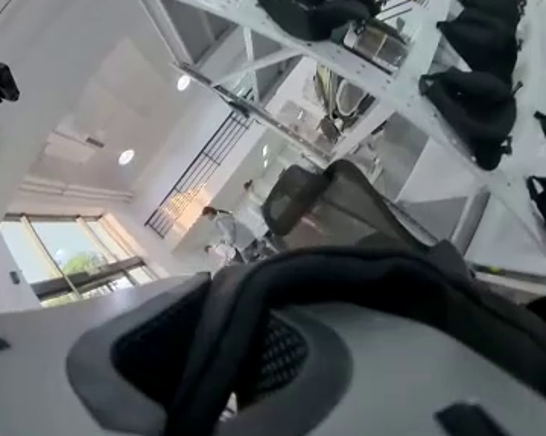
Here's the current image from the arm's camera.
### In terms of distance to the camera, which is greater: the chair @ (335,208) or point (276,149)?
point (276,149)

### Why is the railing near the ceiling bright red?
The railing isn't bright red; it's dark, close to black.

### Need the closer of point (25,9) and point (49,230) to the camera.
point (25,9)

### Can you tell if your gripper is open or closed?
No, I can't clearly make out my gripper's jaws in this view, so I can't tell if it's open or closed.

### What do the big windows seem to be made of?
They seem to be made of clear glass panes set in frames.

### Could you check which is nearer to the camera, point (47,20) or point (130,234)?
point (47,20)

